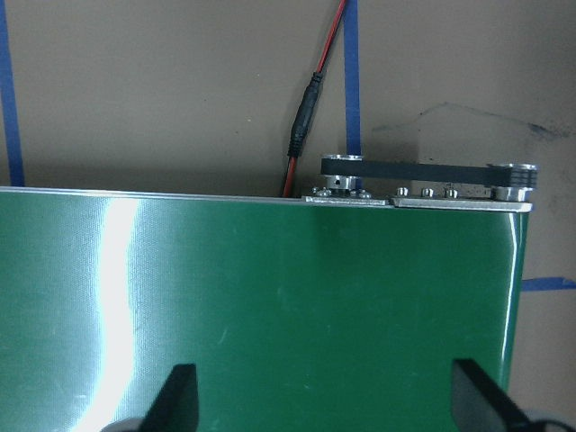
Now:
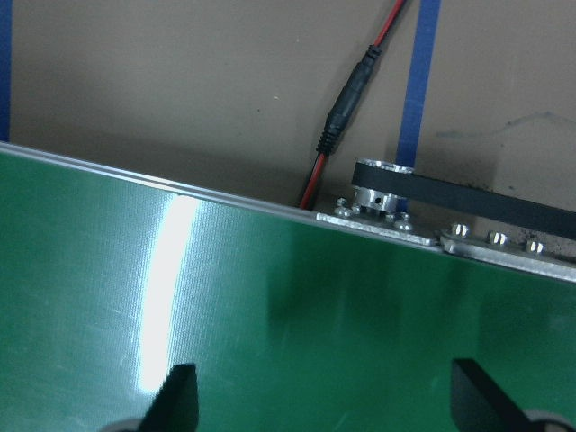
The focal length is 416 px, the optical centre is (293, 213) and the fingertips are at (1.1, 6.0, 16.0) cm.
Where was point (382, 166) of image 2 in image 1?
[341, 157]
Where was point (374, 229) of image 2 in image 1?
[347, 200]
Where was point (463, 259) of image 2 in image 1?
[409, 209]
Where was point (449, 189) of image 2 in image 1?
[389, 166]
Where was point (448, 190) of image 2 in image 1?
[388, 167]
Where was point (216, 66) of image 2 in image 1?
[197, 102]
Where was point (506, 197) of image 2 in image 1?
[428, 165]
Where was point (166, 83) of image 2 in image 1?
[158, 121]
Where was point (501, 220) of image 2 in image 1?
[428, 180]
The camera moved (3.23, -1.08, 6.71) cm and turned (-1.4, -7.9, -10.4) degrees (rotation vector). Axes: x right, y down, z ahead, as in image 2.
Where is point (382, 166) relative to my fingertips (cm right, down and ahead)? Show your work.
Same point in image 1: (341, 157)
Lens distortion: small
Corrected for the turn = (341, 157) rotated by (1.4, 7.9, 10.4) degrees = (411, 160)
Shift in x = 411 − 382 = 29 px
Pixels from centre = 411 − 293 = 118 px
Depth = (focal length × move right − pixels from centre × move ahead) ÷ shift = (416 × 3.23 − 118 × 6.71) ÷ 29 = (1343.68 − 791.78) ÷ 29 = 551.9 ÷ 29 = 19.0 cm
Right of the camera = (x − centre x) × depth ÷ focal length = (382 − 293) × 19.0 ÷ 416 = 4.1 cm
Down from the camera = (y − centre y) × depth ÷ focal length = (166 − 213) × 19.0 ÷ 416 = -2.1 cm
From the fingertips = (right, down, depth) − fingertips = (4.1, -2.1, 19.0) − (1.1, 6.0, 16.0) = (3.0, -8.1, 3.0) cm
If I closed now, would that point be between the fingertips? no
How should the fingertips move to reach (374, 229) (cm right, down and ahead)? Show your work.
Same point in image 1: (347, 200)
Lens distortion: small
Corrected for the turn = (347, 200) rotated by (1.4, 7.9, 10.4) degrees = (409, 205)
Shift in x = 409 − 374 = 35 px
Pixels from centre = 409 − 293 = 116 px
Depth = (focal length × move right − pixels from centre × move ahead) ÷ shift = (416 × 3.23 − 116 × 6.71) ÷ 35 = (1343.68 − 778.36) ÷ 35 = 565.32 ÷ 35 = 16.2 cm
Right of the camera = (x − centre x) × depth ÷ focal length = (374 − 293) × 16.2 ÷ 416 = 3.2 cm
Down from the camera = (y − centre y) × depth ÷ focal length = (229 − 213) × 16.2 ÷ 416 = 0.6 cm
From the fingertips = (right, down, depth) − fingertips = (3.2, 0.6, 16.2) − (1.1, 6.0, 16.0) = (2.1, -5.4, 0.2) cm
If I closed now, would that point be between the fingertips? no
